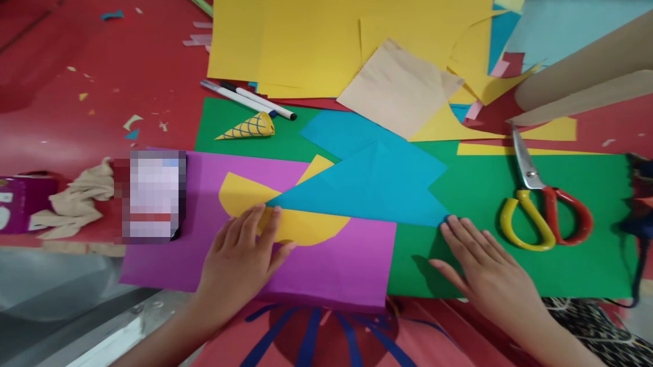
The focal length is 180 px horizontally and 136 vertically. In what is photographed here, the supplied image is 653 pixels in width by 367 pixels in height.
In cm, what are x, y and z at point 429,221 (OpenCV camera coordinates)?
(14.6, 7.0, 25.3)

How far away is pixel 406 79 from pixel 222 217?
0.359 m

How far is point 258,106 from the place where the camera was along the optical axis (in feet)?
0.838

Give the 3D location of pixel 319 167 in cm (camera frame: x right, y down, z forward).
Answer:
(-1.0, -3.0, 25.9)

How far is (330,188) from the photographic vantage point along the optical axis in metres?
0.258

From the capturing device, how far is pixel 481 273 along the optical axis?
20.1 cm

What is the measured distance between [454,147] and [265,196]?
286 millimetres

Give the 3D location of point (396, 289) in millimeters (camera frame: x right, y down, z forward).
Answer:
(97, 194, 255)

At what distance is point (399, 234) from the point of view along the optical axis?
10.03 inches

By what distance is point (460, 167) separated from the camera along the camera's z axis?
249 mm

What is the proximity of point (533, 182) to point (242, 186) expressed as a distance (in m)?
0.410

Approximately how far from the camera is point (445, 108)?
237 millimetres

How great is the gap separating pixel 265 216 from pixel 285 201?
1.45 inches

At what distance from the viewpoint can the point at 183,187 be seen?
10.62 inches

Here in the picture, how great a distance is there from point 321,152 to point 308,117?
0.069 metres

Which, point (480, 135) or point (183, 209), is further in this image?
point (183, 209)

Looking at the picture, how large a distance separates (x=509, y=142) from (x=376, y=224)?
9.71 inches

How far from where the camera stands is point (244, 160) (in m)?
0.268

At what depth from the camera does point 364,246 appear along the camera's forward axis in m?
0.256
